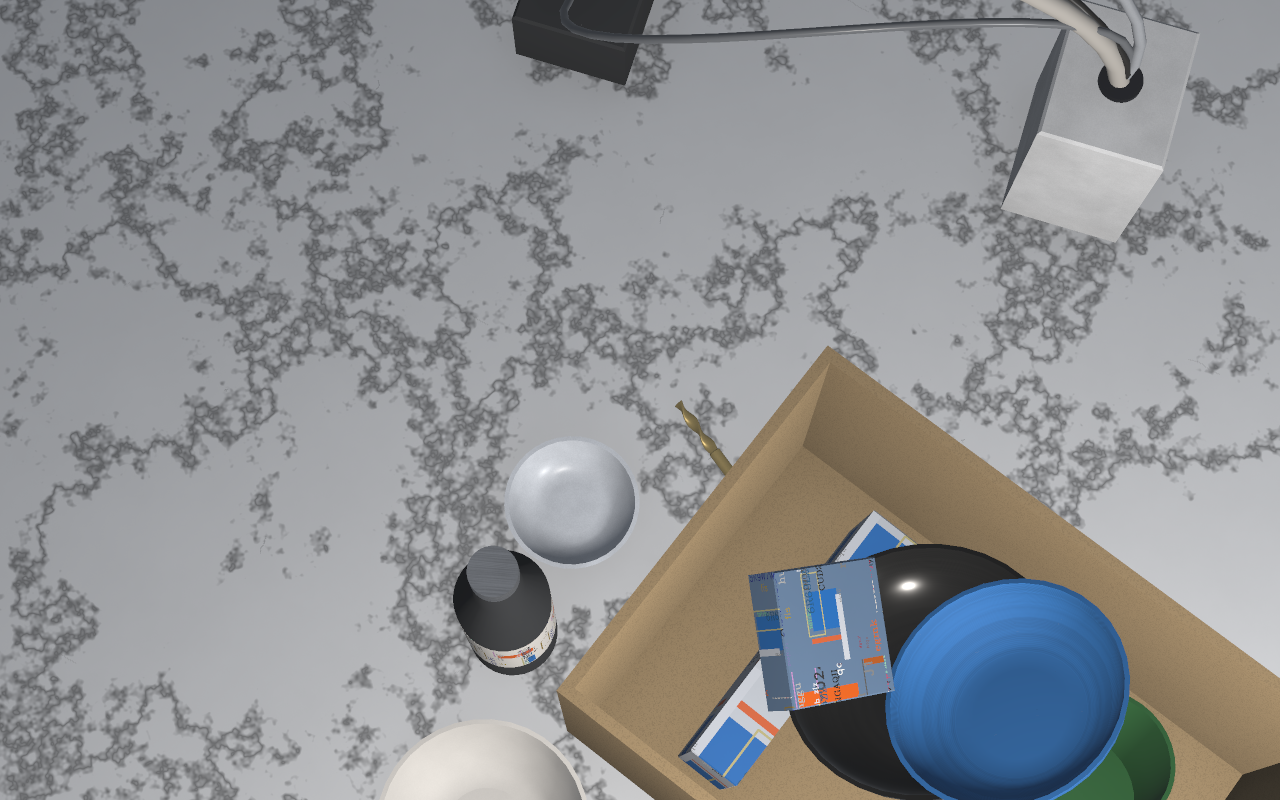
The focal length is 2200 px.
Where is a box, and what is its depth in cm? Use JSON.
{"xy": [821, 634], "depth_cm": 128.3}
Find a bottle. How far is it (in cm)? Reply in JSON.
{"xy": [506, 610], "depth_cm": 131.0}
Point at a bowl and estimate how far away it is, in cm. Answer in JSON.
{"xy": [1008, 693], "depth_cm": 131.2}
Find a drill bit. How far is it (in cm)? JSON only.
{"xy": [705, 440], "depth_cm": 151.6}
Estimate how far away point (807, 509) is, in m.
1.508
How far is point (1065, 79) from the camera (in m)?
1.431
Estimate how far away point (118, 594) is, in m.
1.494
